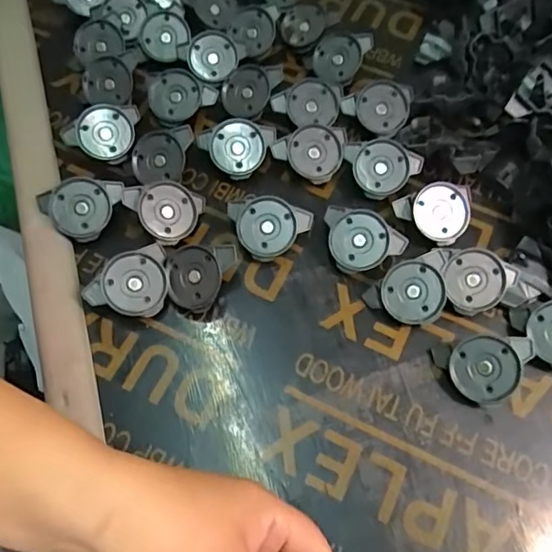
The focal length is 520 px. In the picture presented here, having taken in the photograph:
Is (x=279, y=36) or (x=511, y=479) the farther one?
(x=279, y=36)

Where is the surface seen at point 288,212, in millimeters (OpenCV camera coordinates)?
(9, -46, 376)

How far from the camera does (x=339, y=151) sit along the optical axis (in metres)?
0.409

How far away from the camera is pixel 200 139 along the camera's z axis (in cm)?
40.9

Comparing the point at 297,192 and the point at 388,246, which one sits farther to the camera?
the point at 297,192

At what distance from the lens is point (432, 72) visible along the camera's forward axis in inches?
18.07

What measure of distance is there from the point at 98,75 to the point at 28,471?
0.323m

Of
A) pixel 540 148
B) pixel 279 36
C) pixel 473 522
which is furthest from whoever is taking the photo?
pixel 279 36

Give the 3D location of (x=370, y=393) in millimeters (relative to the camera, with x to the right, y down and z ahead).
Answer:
(62, 77, 344)

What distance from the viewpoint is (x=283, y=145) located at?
1.334 feet

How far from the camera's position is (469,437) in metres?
0.333

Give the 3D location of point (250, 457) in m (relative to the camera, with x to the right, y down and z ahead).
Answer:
(-0.016, 0.113, 0.323)

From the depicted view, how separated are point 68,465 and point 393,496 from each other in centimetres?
19.1

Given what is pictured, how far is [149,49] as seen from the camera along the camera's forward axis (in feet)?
1.507

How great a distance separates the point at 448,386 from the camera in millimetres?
345

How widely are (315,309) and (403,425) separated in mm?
96

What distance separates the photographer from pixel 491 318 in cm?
37.0

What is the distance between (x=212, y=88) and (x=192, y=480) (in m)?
0.326

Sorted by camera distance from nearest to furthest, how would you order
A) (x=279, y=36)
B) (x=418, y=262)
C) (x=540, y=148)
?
(x=418, y=262), (x=540, y=148), (x=279, y=36)

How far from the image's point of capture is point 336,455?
1.071ft

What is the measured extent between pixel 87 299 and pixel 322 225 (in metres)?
0.175

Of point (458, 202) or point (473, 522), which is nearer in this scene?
point (473, 522)

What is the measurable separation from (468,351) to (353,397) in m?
0.080
